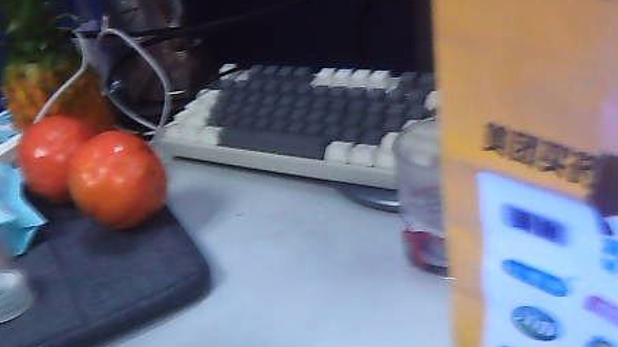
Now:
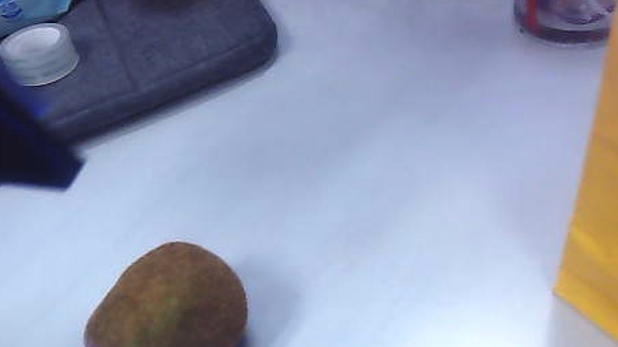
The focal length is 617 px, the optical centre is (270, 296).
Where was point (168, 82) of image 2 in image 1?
[114, 318]
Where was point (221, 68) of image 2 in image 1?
[162, 303]
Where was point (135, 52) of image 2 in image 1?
[85, 291]
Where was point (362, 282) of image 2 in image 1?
out of view
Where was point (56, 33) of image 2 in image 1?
[14, 279]
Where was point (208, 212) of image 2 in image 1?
out of view
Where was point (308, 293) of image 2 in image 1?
out of view
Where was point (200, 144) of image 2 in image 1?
out of view
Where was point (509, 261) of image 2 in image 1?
out of view
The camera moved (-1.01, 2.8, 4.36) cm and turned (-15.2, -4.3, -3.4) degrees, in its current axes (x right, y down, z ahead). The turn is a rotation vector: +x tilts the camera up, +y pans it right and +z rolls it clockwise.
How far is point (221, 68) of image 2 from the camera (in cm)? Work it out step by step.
Same point in image 1: (162, 303)
Lens distortion: small
Without the rotation = (162, 303) rotated by (15.2, 4.3, 3.4) degrees = (211, 131)
Disparity in y = 131 − 68 = 63 px
Pixels from centre = 131 − 296 = -165 px
Depth = (focal length × move down − pixels from centre × move ahead) ÷ disparity = (617 × 2.8 − (-165) × 4.36) ÷ 63 = (1727.6 − (-719.4)) ÷ 63 = 2447 ÷ 63 = 38.8 cm
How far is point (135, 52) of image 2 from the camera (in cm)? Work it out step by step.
Same point in image 1: (85, 291)
Lens distortion: small
Without the rotation = (85, 291) rotated by (15.2, 4.3, 3.4) degrees = (134, 115)
Disparity in y = 115 − 52 = 63 px
Pixels from centre = 115 − 296 = -181 px
Depth = (focal length × move down − pixels from centre × move ahead) ÷ disparity = (617 × 2.8 − (-181) × 4.36) ÷ 63 = (1727.6 − (-789.16)) ÷ 63 = 2516.76 ÷ 63 = 39.9 cm
